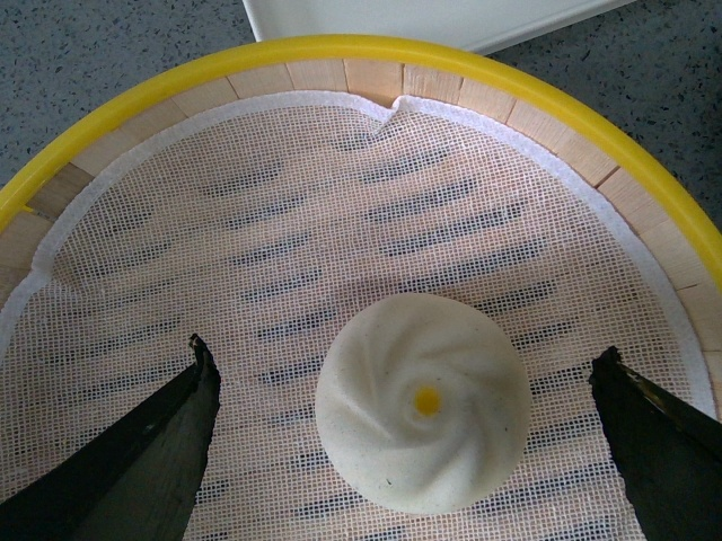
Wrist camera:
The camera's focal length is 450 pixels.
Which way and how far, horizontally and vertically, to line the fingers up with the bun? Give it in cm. The offset is 0.5 cm to the right and 1.1 cm down.
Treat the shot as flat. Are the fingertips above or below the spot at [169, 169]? The fingertips appear below the spot at [169, 169] in the shot.
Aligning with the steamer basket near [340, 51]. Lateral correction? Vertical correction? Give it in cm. Approximately 1.4 cm to the left and 6.1 cm up.
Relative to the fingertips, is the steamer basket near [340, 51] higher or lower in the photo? In the photo, the steamer basket near [340, 51] appears higher than the fingertips.
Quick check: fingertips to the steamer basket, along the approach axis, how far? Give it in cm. Still 6.3 cm.
